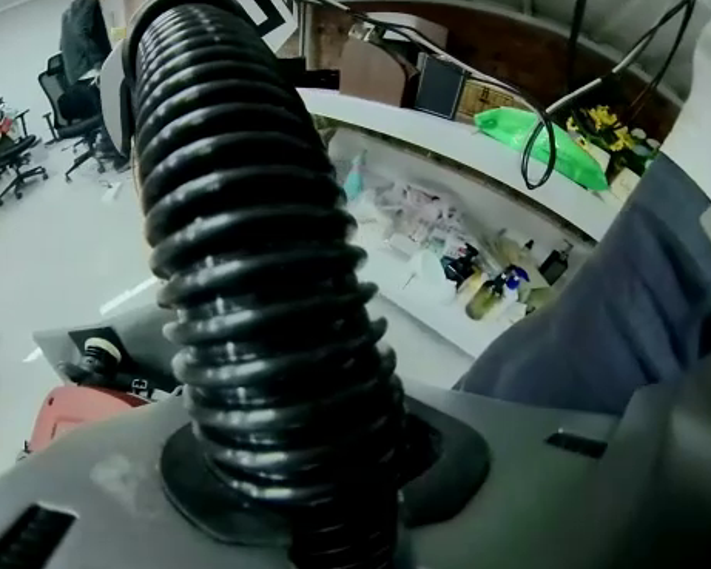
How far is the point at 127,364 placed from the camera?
0.250 m

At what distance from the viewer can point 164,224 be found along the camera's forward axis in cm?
4.6

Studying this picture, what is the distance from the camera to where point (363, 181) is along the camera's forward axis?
0.878 meters

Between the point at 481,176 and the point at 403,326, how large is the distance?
2.383 ft

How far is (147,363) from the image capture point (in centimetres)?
27.0

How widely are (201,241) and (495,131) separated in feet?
1.670

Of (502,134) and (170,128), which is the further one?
(502,134)

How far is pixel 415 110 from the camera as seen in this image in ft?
1.344

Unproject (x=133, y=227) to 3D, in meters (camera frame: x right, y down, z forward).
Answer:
(-1.096, -0.265, 0.835)

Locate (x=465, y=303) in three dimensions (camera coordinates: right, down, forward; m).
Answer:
(0.313, 0.056, 0.659)

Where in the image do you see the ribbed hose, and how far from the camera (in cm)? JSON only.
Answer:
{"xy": [250, 252], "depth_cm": 4.9}

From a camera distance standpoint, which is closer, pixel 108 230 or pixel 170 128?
pixel 170 128

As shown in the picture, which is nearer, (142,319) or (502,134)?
(142,319)

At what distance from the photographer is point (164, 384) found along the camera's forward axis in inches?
11.29

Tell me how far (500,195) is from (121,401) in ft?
4.070

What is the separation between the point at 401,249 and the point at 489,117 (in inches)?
17.11

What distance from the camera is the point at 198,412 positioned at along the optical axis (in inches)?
2.08

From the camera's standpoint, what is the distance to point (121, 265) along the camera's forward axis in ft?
2.288
